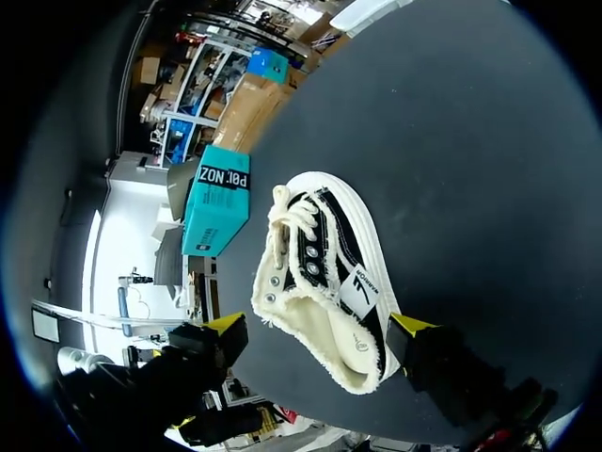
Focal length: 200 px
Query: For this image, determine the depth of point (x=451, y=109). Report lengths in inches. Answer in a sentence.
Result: The depth is 5 inches.
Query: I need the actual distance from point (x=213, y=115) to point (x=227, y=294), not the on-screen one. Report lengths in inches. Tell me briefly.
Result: Around 109 inches.
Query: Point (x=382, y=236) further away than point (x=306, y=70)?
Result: No
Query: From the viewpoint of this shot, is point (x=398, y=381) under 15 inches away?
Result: Yes
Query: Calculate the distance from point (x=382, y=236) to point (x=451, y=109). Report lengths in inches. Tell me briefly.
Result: Roughly 7 inches in a straight line.
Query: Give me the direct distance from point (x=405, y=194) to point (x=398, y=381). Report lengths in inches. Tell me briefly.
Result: Approximately 8 inches.
